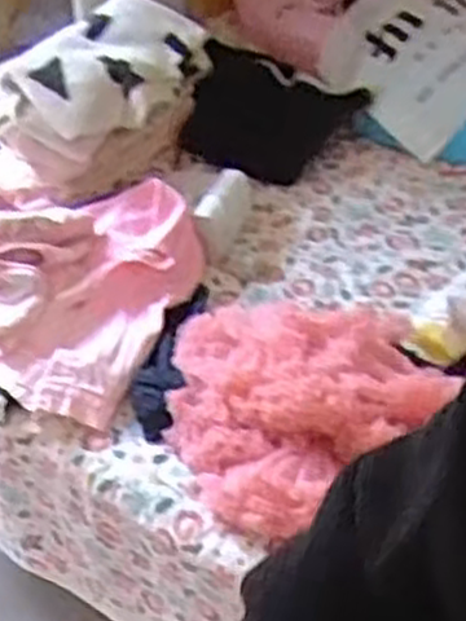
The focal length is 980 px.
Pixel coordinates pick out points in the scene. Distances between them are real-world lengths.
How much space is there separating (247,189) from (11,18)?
108.5 cm

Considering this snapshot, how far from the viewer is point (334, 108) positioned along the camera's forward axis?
7.283 feet

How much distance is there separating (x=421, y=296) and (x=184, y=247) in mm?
363

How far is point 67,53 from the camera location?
155.6 cm

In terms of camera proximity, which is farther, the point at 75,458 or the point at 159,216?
the point at 159,216

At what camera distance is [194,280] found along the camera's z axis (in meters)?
1.50

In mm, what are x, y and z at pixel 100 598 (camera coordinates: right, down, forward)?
(-190, 414, 1376)

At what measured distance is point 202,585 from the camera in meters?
1.16

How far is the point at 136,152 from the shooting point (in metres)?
1.61

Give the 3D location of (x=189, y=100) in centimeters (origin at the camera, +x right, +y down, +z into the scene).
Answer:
(-7.3, -34.6, 166.1)

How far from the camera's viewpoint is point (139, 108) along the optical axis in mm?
1564

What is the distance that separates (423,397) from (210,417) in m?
0.26

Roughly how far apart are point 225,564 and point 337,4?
4.148 ft

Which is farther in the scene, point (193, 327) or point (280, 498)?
point (193, 327)

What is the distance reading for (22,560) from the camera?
1.43 m

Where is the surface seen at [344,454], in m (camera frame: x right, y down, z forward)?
(0.129, 0.167, 1.132)

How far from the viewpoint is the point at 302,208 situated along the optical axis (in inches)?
65.39

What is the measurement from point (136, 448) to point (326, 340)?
0.898 feet

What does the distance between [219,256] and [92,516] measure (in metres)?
0.49

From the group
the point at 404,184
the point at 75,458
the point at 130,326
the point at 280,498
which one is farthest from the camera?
the point at 404,184

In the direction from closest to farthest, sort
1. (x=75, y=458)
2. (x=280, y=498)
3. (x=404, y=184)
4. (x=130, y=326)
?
(x=280, y=498) → (x=75, y=458) → (x=130, y=326) → (x=404, y=184)

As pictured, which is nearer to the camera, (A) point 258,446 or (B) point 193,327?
(A) point 258,446

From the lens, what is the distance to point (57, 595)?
1486mm
